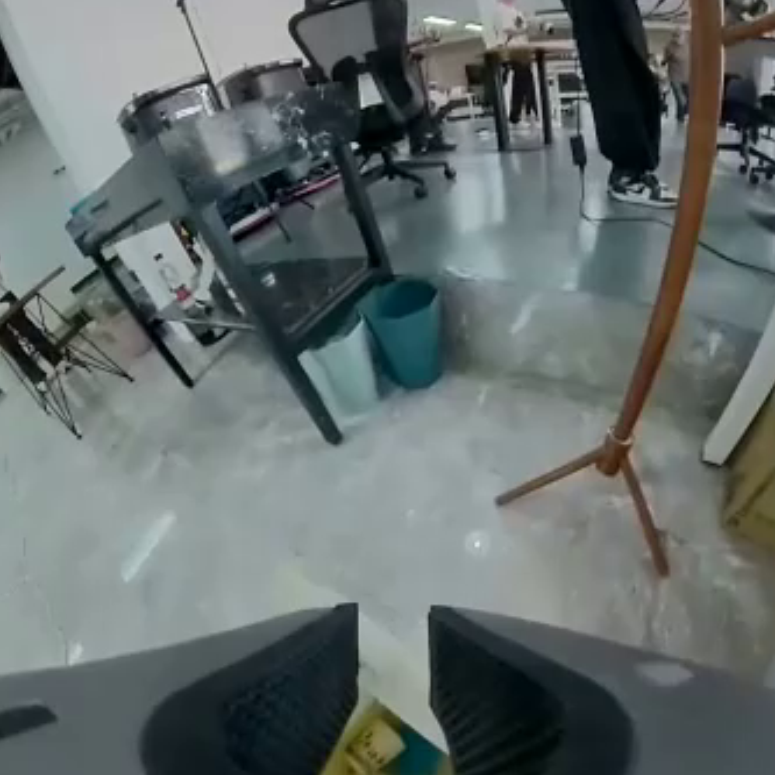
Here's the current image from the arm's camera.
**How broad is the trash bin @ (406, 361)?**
18.8 centimetres

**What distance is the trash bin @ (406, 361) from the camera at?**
101.7 centimetres

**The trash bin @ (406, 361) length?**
34.2 centimetres

